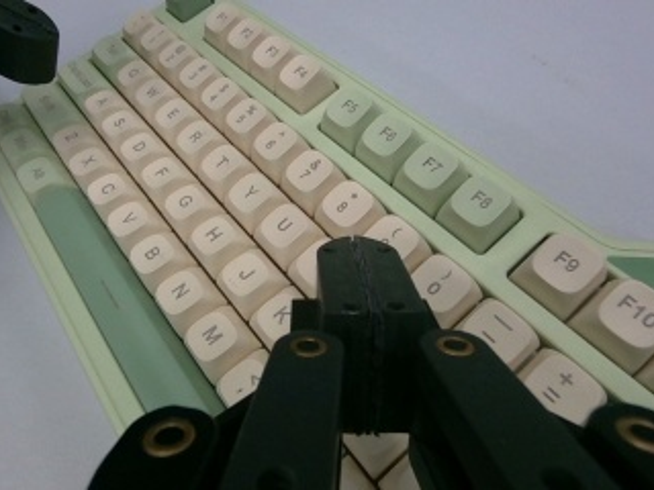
> Along the viewing direction, how far away is the spot at (x=174, y=393)?
Looks like 12.2 cm.
> Along the viewing direction, how far away is the spot at (x=614, y=248)?
Looks like 12.6 cm.
> Along the viewing direction, how far away is the spot at (x=295, y=388)?
Looks like 6.1 cm.
> Along the viewing direction, how far away is the spot at (x=428, y=437)?
Looks like 7.0 cm.
